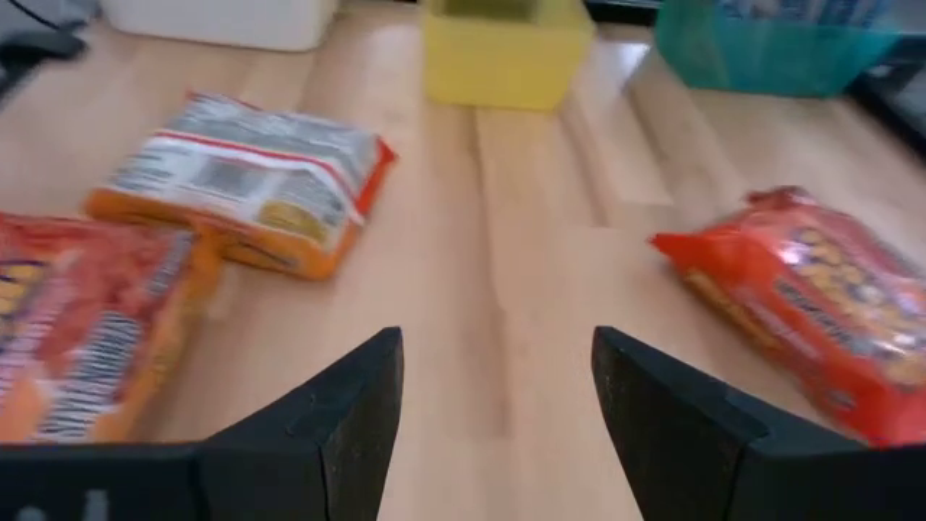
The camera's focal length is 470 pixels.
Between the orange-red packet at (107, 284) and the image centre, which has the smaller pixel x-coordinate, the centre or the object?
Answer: The object.
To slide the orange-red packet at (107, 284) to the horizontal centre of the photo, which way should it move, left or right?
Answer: Right.
